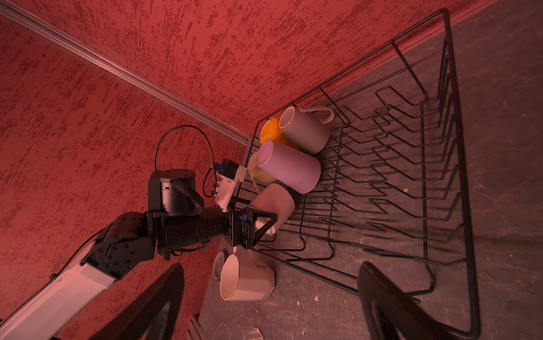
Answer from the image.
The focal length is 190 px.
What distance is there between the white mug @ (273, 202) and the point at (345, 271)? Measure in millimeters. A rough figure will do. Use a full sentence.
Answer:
The actual distance between the white mug @ (273, 202) and the point at (345, 271) is close to 175 mm.
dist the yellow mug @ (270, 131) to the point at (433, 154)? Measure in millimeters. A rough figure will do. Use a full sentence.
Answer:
The distance of the yellow mug @ (270, 131) from the point at (433, 154) is about 319 mm.
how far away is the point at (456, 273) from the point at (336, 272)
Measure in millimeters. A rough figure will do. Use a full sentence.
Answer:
A straight line from the point at (336, 272) to the point at (456, 273) would be 147 mm long.
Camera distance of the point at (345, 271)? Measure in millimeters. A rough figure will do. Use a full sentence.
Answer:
The z-distance from the camera to the point at (345, 271) is 334 mm.
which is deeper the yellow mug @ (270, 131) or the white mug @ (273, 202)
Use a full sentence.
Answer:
Of the yellow mug @ (270, 131) and the white mug @ (273, 202), the more distant from the viewpoint is the yellow mug.
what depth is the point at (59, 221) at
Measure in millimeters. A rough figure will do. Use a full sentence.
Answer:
From the lens, the point at (59, 221) is about 572 mm away.
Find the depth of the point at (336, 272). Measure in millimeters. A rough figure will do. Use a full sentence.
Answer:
In camera coordinates, the point at (336, 272) has a depth of 311 mm.
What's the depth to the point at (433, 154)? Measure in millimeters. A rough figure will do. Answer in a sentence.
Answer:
The camera's distance to the point at (433, 154) comes out to 289 mm.
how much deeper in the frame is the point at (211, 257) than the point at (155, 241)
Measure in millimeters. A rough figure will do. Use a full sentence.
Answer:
From the viewpoint, the point at (211, 257) is farther than the point at (155, 241) by approximately 514 mm.
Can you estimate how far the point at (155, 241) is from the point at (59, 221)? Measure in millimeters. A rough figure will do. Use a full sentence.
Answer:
Taking depth into account, the point at (59, 221) and the point at (155, 241) are 530 mm apart.
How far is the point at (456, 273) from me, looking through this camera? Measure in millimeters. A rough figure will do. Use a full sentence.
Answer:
Measured from the camera, the point at (456, 273) is 228 mm away.
